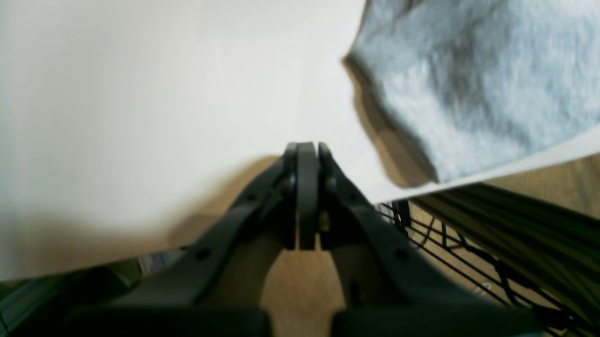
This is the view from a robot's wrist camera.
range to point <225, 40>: 5 in
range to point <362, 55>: 5 in
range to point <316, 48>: 5 in
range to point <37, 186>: 5 in
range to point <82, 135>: 5 in
